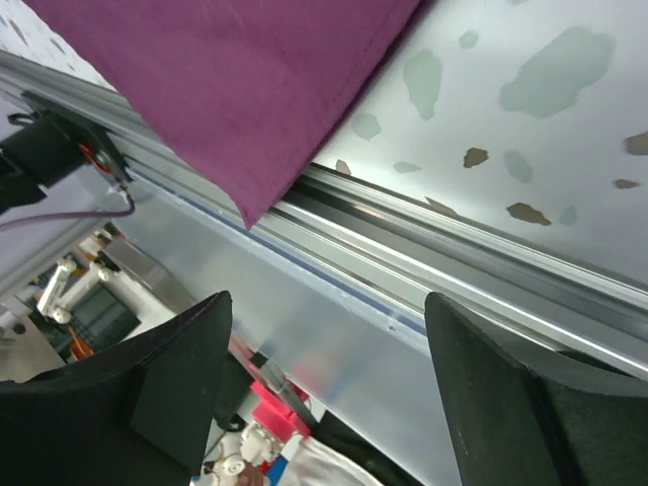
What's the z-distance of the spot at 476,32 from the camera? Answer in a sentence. The camera is separated from the spot at 476,32 by 9.8 cm.
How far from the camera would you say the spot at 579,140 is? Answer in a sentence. The estimated depth of the spot at 579,140 from the camera is 10.0 cm.
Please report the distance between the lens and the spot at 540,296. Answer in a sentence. The picture puts the spot at 540,296 at a depth of 15.6 cm.
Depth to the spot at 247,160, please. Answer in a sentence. The distance from the camera to the spot at 247,160 is 22.0 cm.
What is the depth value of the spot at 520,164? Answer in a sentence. From where the picture was taken, the spot at 520,164 is about 11.6 cm away.
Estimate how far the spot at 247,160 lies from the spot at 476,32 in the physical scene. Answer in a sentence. The 3D distance between the spot at 476,32 and the spot at 247,160 comes to 14.8 cm.
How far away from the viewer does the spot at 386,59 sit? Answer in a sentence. From the look of it, the spot at 386,59 is 12.1 cm from the camera.
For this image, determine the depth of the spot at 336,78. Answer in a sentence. The spot at 336,78 appears at a camera distance of 13.6 cm.
